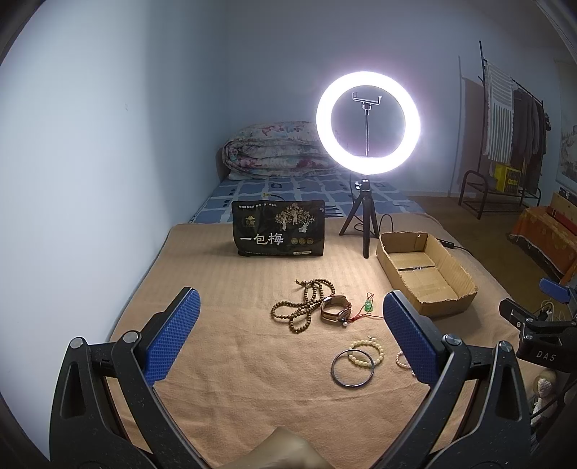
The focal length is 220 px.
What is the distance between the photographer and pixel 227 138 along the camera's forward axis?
56.57 inches

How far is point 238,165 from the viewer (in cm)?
123.3

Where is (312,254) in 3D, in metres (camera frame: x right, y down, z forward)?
(0.061, 0.071, 0.579)

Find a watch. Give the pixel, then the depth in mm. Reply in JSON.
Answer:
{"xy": [335, 308], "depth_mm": 415}

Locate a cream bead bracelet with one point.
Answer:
[366,352]

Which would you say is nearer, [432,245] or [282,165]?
[432,245]

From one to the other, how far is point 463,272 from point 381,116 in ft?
1.36

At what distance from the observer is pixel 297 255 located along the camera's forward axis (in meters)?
0.58

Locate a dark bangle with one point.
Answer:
[352, 368]

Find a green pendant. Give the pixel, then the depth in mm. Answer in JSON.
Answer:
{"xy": [368, 307], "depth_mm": 408}

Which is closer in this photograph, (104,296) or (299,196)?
(104,296)

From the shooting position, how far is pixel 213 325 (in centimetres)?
37.8

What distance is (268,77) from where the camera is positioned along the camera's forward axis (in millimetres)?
1400

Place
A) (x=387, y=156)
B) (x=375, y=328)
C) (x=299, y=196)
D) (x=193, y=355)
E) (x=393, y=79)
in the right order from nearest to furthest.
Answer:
1. (x=193, y=355)
2. (x=375, y=328)
3. (x=393, y=79)
4. (x=387, y=156)
5. (x=299, y=196)

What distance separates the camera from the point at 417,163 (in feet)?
5.83

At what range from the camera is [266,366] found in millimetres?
308

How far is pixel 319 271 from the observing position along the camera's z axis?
1.711 feet

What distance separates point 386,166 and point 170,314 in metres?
0.56

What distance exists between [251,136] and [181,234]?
741 millimetres

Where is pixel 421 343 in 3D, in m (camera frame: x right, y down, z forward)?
(0.052, 0.045, 0.067)

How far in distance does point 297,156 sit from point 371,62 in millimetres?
1118
